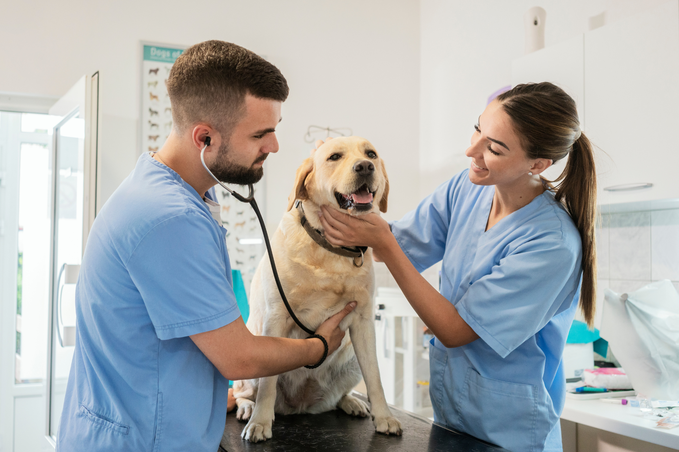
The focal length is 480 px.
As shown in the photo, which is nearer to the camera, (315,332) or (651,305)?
(315,332)

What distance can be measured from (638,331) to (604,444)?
0.43 m

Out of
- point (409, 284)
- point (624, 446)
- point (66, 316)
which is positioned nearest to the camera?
point (409, 284)

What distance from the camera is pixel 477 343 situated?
1.21 metres

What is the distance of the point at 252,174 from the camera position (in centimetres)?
98

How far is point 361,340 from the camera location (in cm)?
133

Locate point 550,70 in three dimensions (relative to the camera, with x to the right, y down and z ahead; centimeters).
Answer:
(99, -73, 225)

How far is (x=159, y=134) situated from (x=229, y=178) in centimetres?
253

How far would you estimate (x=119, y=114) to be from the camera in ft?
10.4

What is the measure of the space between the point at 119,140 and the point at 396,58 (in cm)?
231

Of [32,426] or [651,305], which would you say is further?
[32,426]

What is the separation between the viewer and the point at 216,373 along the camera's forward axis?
3.06ft

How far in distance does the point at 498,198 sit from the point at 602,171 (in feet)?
3.02

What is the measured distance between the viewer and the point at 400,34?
409 centimetres

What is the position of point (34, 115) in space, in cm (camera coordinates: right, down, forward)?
(-251, -91, 394)

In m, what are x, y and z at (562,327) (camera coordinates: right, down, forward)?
(0.56, 0.26, 1.20)

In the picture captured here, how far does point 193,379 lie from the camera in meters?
0.87

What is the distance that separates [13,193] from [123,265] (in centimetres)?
386

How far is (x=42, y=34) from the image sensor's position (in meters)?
2.98

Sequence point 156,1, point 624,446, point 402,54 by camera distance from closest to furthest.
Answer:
point 624,446, point 156,1, point 402,54

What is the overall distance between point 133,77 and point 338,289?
2.63 meters

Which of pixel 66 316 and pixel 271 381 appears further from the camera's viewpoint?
pixel 66 316

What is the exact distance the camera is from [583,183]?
47.1 inches
